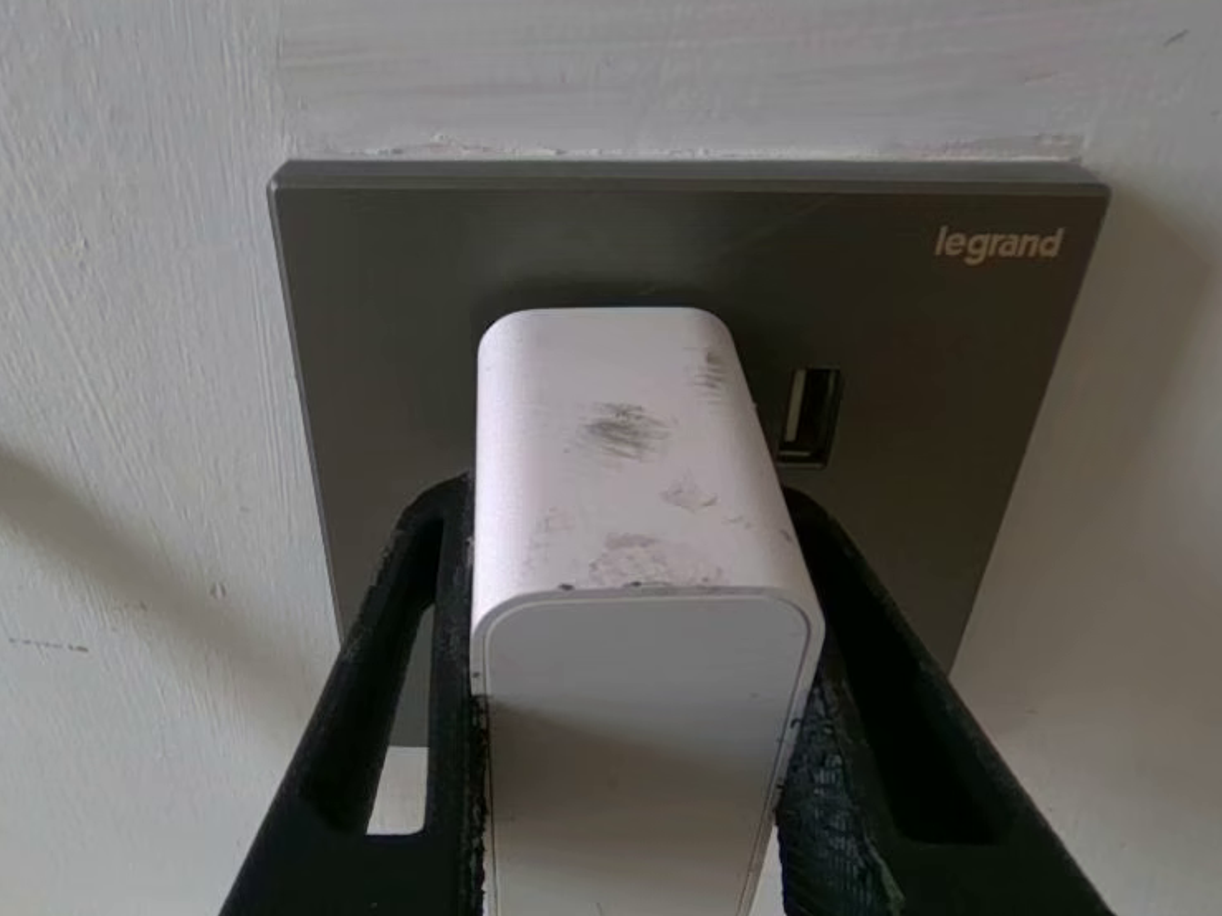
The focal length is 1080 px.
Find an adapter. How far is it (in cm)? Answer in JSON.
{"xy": [630, 610], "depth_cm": 8.9}
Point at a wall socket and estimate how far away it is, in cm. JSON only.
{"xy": [921, 379], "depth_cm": 12.4}
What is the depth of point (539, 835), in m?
0.11
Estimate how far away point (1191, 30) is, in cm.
10.5
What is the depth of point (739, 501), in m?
0.10
